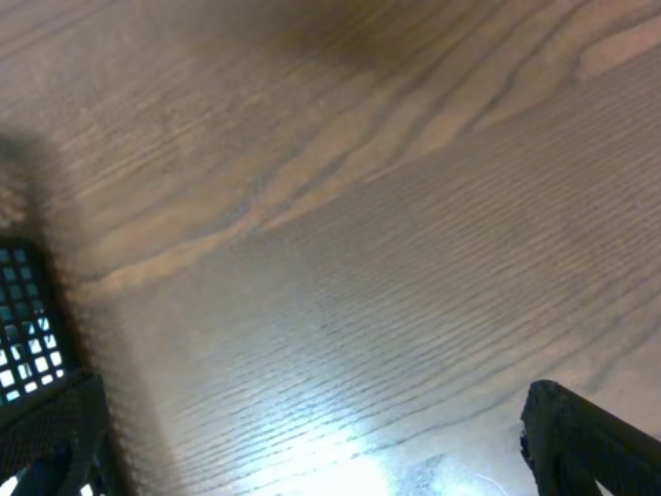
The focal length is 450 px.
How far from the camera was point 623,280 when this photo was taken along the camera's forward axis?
0.28 metres

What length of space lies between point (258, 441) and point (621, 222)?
0.27 metres

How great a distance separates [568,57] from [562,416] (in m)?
0.27

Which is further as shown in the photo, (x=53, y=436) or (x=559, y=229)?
(x=559, y=229)

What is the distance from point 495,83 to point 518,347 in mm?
167

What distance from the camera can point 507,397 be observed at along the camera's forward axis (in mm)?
288

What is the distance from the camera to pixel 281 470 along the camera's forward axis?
30.1cm

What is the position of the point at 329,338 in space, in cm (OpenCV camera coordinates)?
(-0.1, 6.0, 29.6)

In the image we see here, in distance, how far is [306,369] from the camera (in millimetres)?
298

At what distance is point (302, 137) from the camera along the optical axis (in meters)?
0.29

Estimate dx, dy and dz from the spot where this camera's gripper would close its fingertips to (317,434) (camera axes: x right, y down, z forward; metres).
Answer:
(-0.005, 0.090, 0.204)

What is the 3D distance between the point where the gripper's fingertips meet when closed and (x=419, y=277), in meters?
0.21

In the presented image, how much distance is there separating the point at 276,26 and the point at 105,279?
20.9 cm

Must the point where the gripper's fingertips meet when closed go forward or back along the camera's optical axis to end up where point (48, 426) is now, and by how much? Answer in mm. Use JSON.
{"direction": "back", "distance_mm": 19}

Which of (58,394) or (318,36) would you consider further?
(318,36)

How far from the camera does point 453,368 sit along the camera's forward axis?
290 mm

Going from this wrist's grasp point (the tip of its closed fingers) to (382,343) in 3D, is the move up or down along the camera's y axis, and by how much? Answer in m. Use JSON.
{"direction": "down", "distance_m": 0.028}

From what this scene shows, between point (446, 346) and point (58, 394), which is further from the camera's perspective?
point (446, 346)

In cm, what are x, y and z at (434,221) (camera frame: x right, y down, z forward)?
(6.6, -1.7, 28.9)

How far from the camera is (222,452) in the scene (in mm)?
304

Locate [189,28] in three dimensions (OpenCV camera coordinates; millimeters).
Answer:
(-96, -149, 297)

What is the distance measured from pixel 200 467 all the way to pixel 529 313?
0.24 m

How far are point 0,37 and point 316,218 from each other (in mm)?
264

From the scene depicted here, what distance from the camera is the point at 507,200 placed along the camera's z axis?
28.5 cm

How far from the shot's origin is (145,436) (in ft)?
1.01
